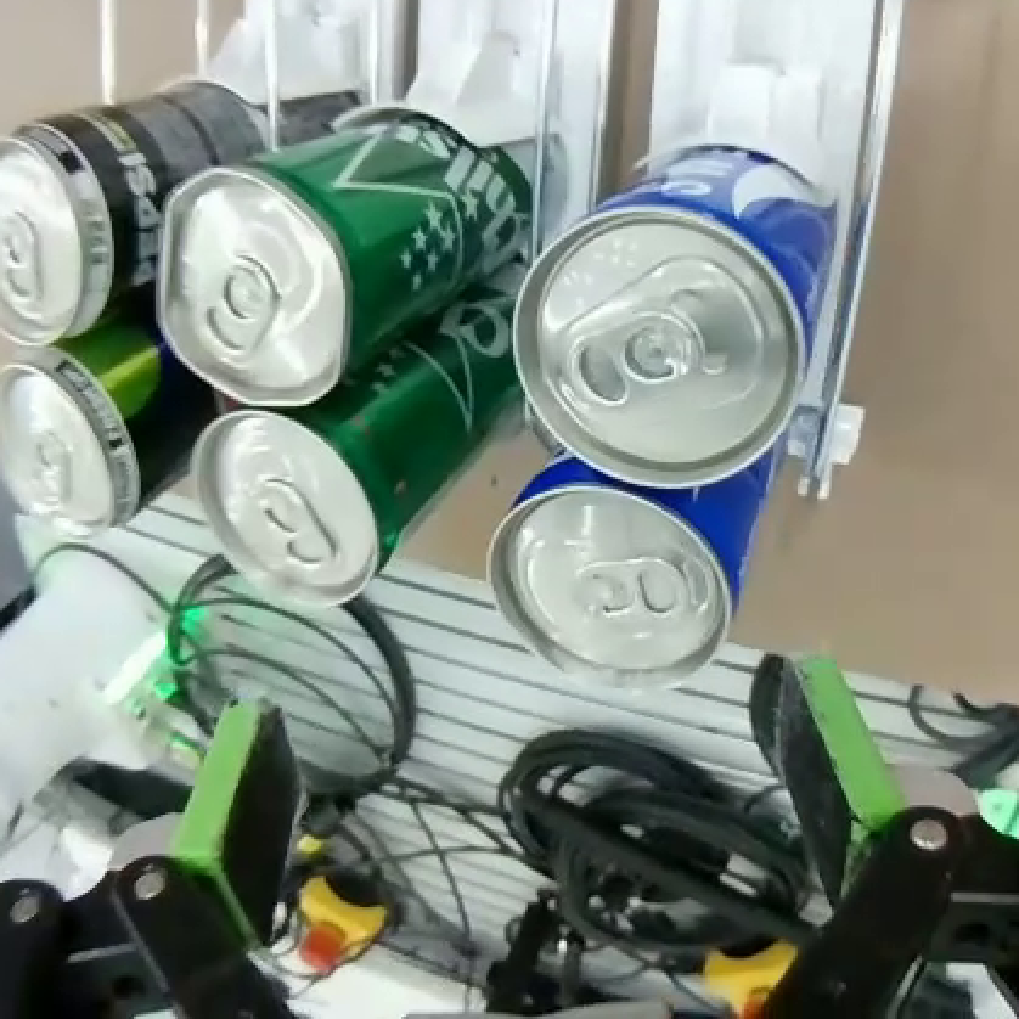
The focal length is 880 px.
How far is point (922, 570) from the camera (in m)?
0.31
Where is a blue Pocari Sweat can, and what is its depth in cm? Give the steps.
Position in the image: (616, 580)
Endpoints: (489, 575), (745, 569)
Size in the image = √((745 - 489)² + (575 - 569)²) = 256 px
Physical size ≈ 5.2 cm
Distance from the camera = focal length · physical size / size in the image = 880 · 5.2 / 256 = 17.9 cm
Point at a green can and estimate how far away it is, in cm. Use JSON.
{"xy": [103, 417], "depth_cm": 19.5}
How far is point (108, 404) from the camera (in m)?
0.20
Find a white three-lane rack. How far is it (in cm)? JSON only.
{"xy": [482, 15], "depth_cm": 25.9}
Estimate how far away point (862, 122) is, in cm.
24.9
